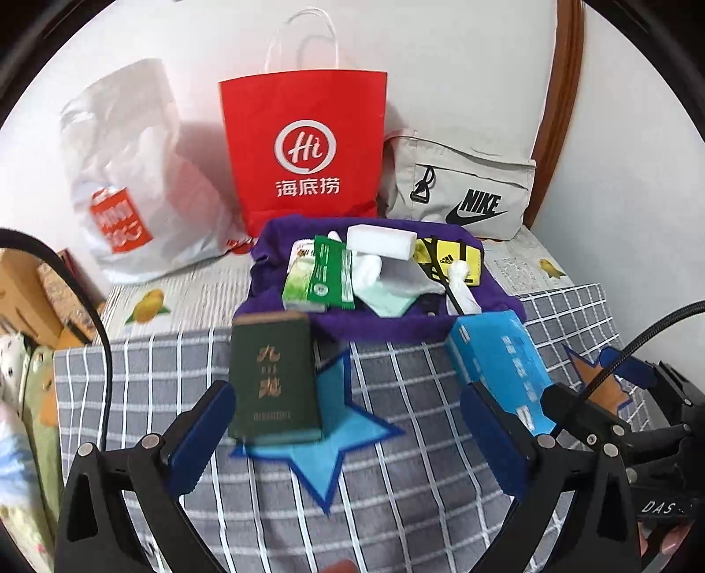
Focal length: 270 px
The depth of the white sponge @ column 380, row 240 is 320 millimeters.
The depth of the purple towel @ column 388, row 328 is 297 millimeters.
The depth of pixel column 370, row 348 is 309 millimeters.
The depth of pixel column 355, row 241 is 328 millimeters.
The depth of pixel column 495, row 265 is 431 millimeters.
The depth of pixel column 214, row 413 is 86 millimeters.
